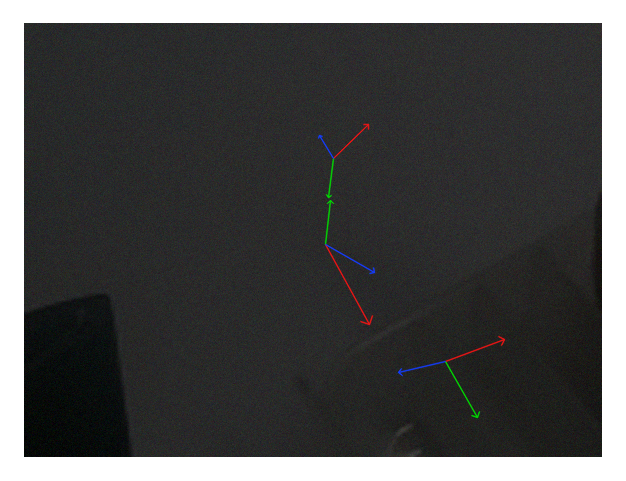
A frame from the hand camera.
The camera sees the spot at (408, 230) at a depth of 33.8 centimeters.
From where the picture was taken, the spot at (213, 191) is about 36.6 centimeters away.
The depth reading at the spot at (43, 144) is 39.7 centimeters.
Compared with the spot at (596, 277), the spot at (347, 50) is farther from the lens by 18.8 centimeters.
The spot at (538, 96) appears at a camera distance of 37.6 centimeters.
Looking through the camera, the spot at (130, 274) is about 34.3 centimeters away.
